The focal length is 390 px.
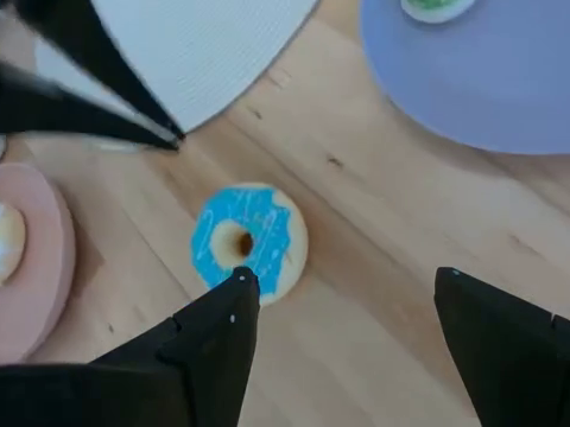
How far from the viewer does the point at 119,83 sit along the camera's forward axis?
0.16 meters

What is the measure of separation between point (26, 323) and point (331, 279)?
1.003 feet

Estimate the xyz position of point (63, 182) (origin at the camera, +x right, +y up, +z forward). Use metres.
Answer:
(-0.217, 0.031, 0.392)

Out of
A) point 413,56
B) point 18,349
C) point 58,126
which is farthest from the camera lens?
point 18,349

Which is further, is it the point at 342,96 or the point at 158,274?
the point at 158,274

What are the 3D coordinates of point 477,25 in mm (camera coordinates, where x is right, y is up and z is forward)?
(114, 111, 219)

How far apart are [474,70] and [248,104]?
159mm

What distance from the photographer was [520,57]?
20.4 cm

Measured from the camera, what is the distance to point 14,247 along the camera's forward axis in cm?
37.7

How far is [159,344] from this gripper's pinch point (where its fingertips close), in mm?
58

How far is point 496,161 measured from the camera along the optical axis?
8.19 inches

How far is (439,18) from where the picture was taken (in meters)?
0.23

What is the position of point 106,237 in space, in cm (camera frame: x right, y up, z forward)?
(-15.7, -2.2, 35.0)

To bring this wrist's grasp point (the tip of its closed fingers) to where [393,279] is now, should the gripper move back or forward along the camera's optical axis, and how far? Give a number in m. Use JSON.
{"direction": "forward", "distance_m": 0.117}

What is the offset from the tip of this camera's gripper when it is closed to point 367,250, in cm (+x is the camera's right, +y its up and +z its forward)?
(3.4, -0.4, 12.8)

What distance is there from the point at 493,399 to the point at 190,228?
25.9 cm

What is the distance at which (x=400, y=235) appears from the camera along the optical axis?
22.7 cm

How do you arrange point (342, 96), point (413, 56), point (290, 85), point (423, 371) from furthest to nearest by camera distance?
point (290, 85), point (342, 96), point (413, 56), point (423, 371)

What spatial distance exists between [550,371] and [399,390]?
0.17 metres

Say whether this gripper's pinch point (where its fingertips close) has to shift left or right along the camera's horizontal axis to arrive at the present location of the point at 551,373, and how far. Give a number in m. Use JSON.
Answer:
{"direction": "right", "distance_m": 0.026}

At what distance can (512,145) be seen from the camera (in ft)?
0.61

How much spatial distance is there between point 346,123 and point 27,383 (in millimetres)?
241

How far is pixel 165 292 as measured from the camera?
307 millimetres

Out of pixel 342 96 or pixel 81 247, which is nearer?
pixel 342 96

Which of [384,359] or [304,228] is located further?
[304,228]

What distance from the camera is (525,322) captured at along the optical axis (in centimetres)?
6.8
